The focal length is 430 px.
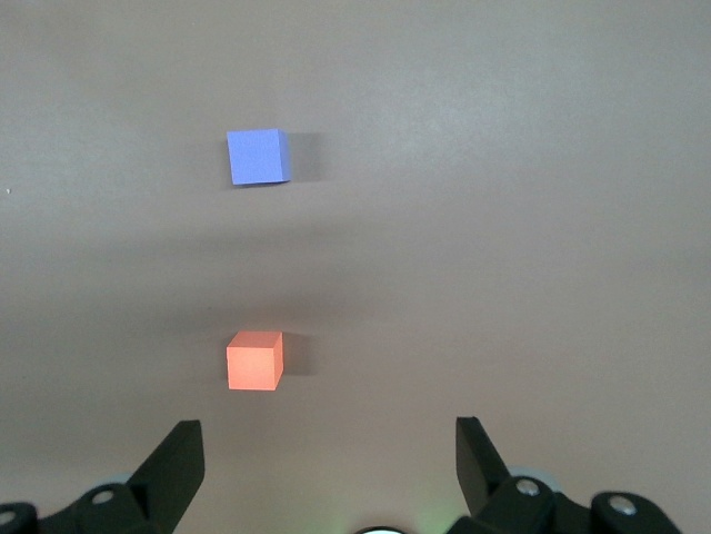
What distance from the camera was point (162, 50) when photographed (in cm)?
52.6

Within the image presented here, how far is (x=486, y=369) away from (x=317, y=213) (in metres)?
0.328

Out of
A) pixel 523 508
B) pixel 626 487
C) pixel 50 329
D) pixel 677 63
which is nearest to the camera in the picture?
pixel 523 508

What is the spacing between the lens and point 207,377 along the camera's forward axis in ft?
2.074

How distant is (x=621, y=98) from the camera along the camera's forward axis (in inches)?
20.74

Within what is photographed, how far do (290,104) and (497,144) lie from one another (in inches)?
10.46

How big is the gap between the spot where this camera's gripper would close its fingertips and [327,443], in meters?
0.534

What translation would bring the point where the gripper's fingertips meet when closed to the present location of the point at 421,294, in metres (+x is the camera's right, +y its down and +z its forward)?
(0.098, -0.025, 0.430)

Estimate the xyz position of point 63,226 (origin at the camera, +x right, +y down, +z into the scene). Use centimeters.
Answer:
(-40.2, -5.8, 58.1)

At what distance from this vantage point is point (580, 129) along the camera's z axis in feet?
1.762

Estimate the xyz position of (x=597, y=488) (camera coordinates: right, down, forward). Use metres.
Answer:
(0.372, 0.343, 0.664)

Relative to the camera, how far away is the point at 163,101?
54.0 centimetres

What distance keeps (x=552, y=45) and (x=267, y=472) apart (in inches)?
28.20

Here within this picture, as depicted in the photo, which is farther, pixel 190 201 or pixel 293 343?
pixel 293 343

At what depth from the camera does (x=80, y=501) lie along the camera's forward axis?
10.2 centimetres

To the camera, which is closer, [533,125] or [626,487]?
[533,125]

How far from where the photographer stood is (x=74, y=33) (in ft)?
1.718

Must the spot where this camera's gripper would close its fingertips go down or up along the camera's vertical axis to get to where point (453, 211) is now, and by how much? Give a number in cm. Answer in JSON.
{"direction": "up", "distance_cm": 13.4}

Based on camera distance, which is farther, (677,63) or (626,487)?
(626,487)

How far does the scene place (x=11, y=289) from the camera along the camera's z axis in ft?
1.986

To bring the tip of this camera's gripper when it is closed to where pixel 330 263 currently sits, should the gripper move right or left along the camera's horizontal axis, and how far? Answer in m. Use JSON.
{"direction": "left", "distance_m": 0.027}

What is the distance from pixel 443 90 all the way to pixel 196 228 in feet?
1.207

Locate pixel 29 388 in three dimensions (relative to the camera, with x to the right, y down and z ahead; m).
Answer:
(-0.497, 0.181, 0.643)

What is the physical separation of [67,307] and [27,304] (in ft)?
0.189

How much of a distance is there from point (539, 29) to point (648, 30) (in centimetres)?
12.9

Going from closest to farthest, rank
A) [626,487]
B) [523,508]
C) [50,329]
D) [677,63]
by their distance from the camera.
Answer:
[523,508], [677,63], [50,329], [626,487]

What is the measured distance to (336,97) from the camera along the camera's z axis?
1.753 feet
